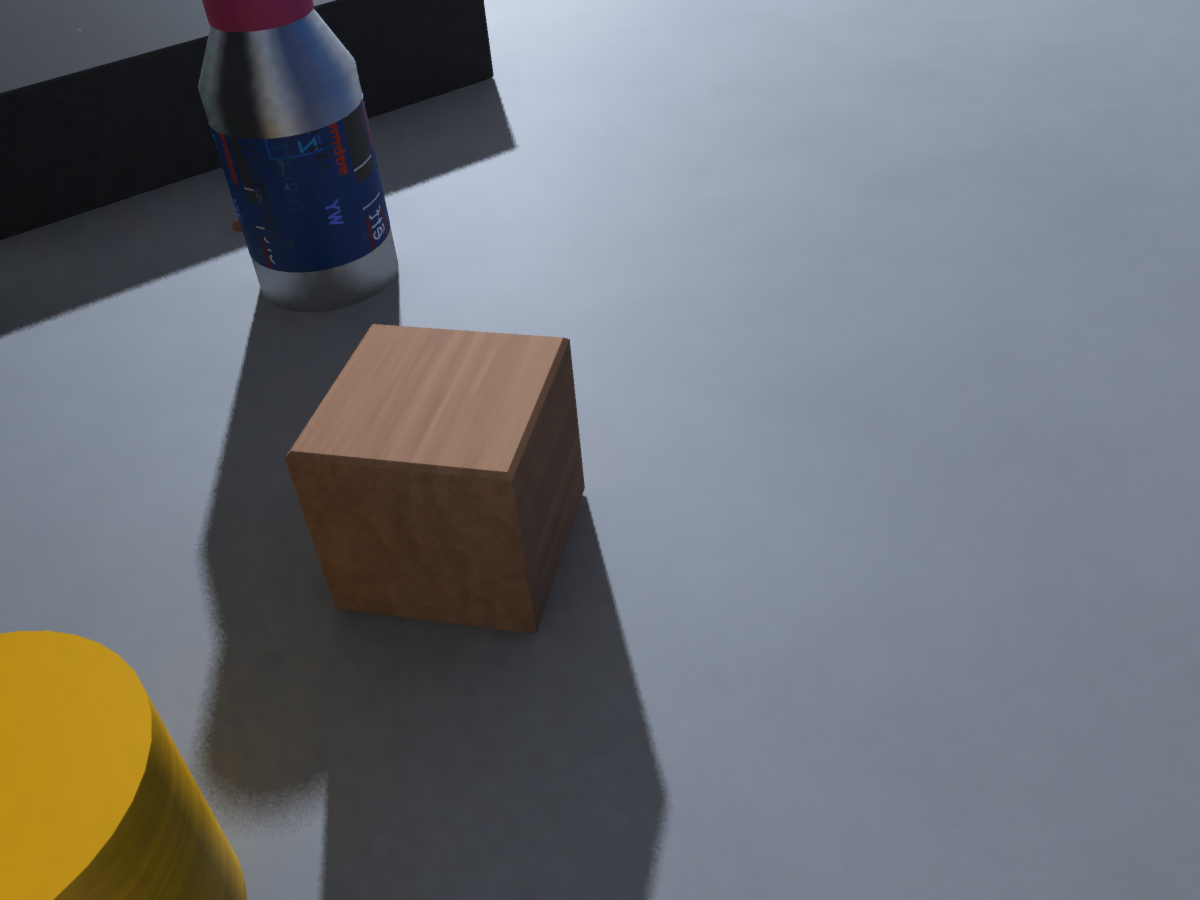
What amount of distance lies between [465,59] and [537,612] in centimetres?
31.9

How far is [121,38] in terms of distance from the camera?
415mm

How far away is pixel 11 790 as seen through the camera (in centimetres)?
15.9

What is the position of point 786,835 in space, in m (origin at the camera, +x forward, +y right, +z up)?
(0.203, 0.035, -0.072)

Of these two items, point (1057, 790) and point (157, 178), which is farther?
point (157, 178)

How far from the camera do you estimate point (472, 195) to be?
40.6 cm

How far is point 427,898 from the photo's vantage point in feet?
0.65

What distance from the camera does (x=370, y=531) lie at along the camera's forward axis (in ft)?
0.76

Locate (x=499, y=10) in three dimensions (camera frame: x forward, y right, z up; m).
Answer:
(0.560, -0.052, 0.226)

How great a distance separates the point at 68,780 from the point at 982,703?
168mm

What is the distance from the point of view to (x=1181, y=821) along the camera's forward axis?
0.655 ft

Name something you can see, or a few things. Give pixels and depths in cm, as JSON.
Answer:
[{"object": "block", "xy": [444, 475], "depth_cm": 21.5}]

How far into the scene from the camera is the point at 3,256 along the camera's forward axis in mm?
394

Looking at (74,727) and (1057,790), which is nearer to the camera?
(74,727)

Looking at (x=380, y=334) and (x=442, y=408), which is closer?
(x=442, y=408)

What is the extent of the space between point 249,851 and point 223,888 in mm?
20

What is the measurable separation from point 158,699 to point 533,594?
85 mm

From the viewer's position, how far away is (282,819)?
212mm
